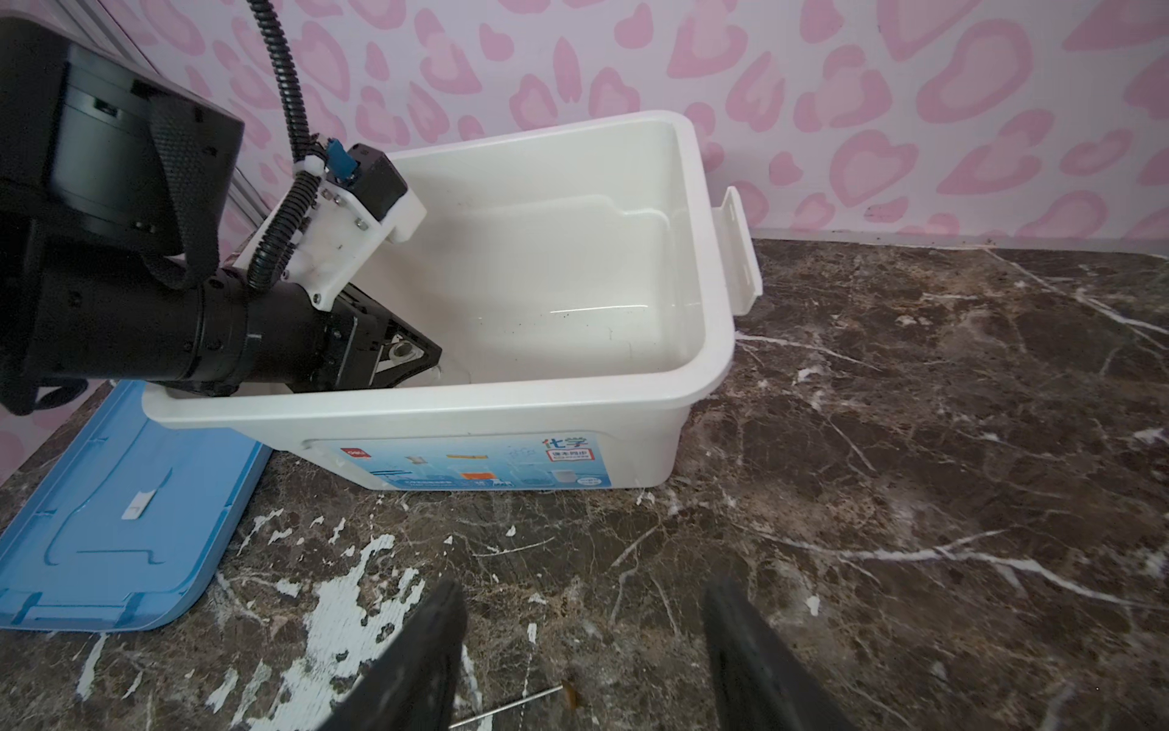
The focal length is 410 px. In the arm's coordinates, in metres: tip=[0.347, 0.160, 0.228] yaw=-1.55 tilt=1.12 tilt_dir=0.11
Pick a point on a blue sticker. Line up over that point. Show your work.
Blue sticker: at (542, 460)
Spot straight below the gripper: (638, 662)
Gap right in the image: about -0.048 m
Gap up in the image: about 0.101 m
Image right, in the arm's axes = (cos(yaw), sin(yaw)) = (cos(-1.55), sin(-1.55)) = (0.021, -1.000)
Image up, in the arm's axes = (-sin(yaw), cos(yaw)) = (1.000, 0.021)
Move = gap right * image right + gap up * image up = -0.048 * (0.021, -1.000) + 0.101 * (1.000, 0.021) = (0.100, 0.050) m
Goal = tip + move = (0.347, 0.160) + (0.100, 0.050) = (0.447, 0.210) m
Distance to move = sqrt(0.100^2 + 0.050^2) = 0.112 m
Lined up before moving (within 0.02 m)? 0.112 >= 0.02, so no
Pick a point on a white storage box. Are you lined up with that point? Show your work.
White storage box: at (574, 272)
Spot straight below the gripper: (638, 662)
Gap right in the image: about -0.030 m
Gap up in the image: about 0.293 m
Image right, in the arm's axes = (cos(yaw), sin(yaw)) = (cos(-1.55), sin(-1.55)) = (0.021, -1.000)
Image up, in the arm's axes = (-sin(yaw), cos(yaw)) = (1.000, 0.021)
Move = gap right * image right + gap up * image up = -0.030 * (0.021, -1.000) + 0.293 * (1.000, 0.021) = (0.292, 0.036) m
Goal = tip + move = (0.347, 0.160) + (0.292, 0.036) = (0.639, 0.196) m
Distance to move = sqrt(0.292^2 + 0.036^2) = 0.294 m
Lined up (within 0.02 m)? 0.294 >= 0.02, so no
